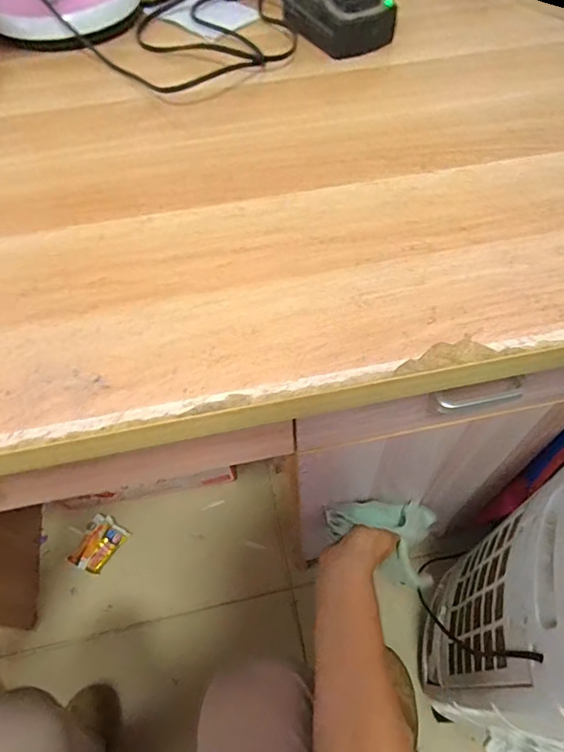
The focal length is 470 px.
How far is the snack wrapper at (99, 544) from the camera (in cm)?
89.9
